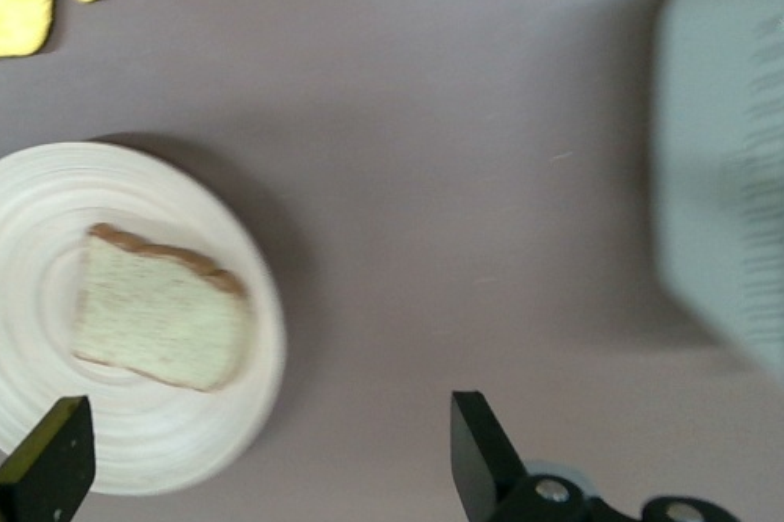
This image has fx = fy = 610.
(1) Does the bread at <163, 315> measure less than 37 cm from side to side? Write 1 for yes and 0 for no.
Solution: 1
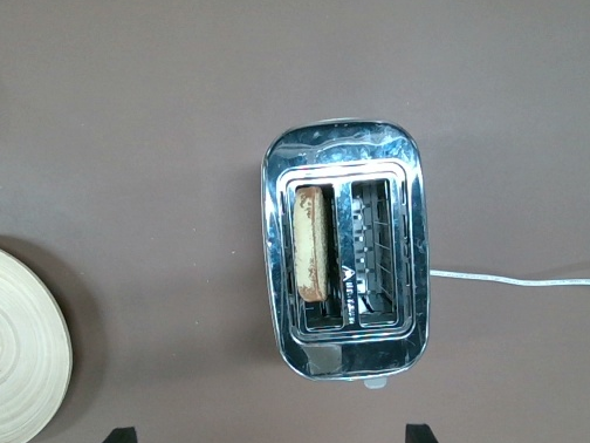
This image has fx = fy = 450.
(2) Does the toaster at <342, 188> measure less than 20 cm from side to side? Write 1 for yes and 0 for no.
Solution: 1
